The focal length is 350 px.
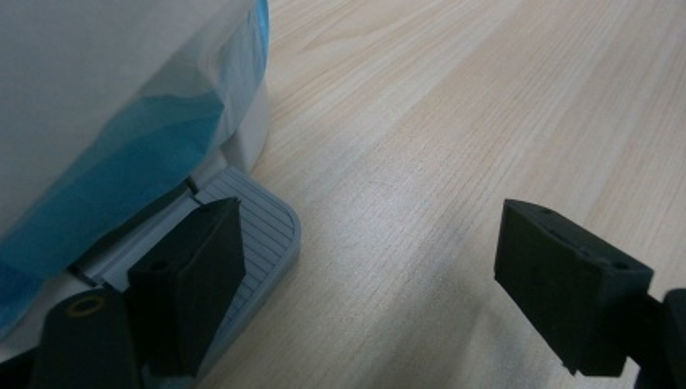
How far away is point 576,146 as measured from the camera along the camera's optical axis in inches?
6.02

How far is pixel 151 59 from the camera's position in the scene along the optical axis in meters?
0.045

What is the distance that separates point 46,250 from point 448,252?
0.369ft

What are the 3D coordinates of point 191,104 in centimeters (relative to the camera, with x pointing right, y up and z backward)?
(-3.7, 2.2, -8.4)

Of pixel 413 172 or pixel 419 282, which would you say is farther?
pixel 413 172

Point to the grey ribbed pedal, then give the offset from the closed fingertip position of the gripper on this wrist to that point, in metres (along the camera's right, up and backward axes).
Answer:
(258, 235), offset (-0.037, -0.006, -0.001)

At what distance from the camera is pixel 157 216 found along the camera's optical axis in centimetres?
10.0

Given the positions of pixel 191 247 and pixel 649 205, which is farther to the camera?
pixel 649 205

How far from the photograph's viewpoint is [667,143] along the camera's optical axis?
15.5 cm

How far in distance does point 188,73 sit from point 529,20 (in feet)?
0.707

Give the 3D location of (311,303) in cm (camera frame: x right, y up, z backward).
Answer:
(-1.0, -3.5, -11.2)

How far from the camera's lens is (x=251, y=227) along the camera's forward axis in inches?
4.55

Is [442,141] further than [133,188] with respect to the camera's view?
Yes

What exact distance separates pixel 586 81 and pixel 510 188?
9.0 cm

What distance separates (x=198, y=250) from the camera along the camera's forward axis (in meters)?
0.068

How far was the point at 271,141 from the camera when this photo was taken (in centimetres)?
15.1

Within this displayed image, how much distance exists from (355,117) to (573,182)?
0.095 metres

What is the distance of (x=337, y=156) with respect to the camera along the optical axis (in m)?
0.147
